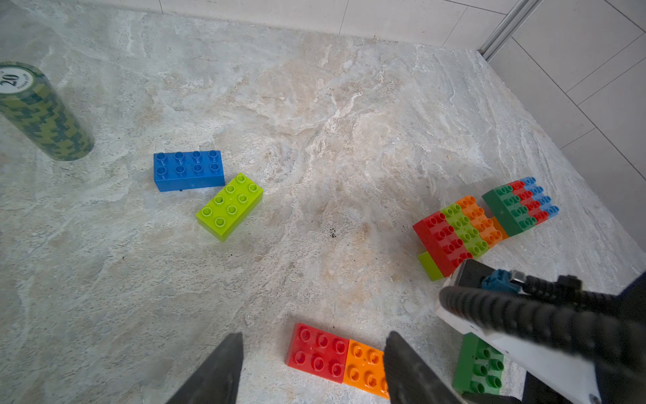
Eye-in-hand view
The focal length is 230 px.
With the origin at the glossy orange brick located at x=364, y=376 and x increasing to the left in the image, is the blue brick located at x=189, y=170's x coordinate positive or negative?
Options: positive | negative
positive

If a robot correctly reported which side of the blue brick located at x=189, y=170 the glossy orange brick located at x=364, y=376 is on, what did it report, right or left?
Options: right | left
right

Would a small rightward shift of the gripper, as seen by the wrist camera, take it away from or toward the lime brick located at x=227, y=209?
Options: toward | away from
away from

